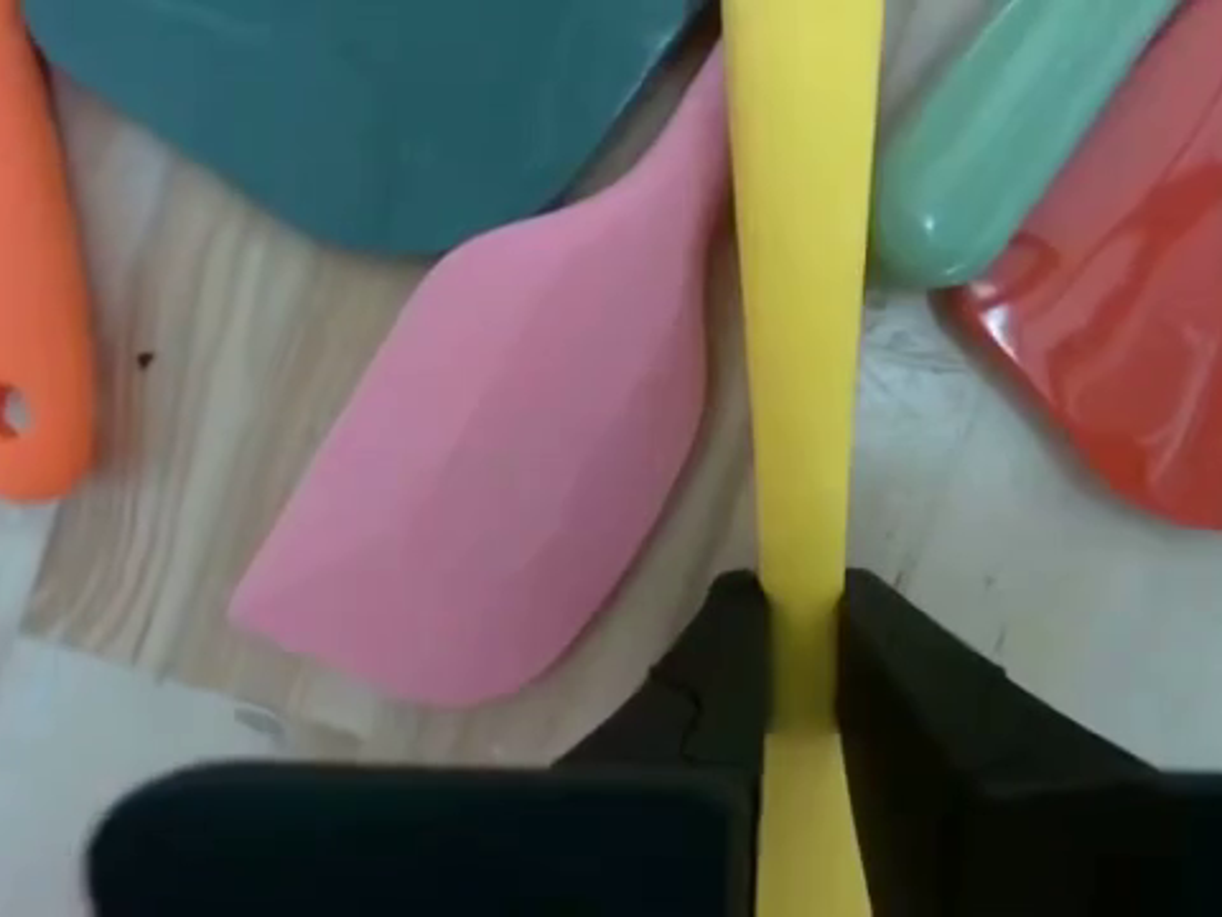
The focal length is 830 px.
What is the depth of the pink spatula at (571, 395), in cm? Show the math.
True size ≈ 3.2 cm
Endpoints: (413, 300), (683, 463)
Size in pixels = √((683 − 413)² + (463 − 300)²) = 315 px
Distance from the camera = focal length × true size / size in pixels = 830 × 3.2 / 315 = 8.4 cm
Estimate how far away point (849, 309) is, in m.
0.08
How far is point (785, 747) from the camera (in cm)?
9.2
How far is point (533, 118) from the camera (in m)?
0.08
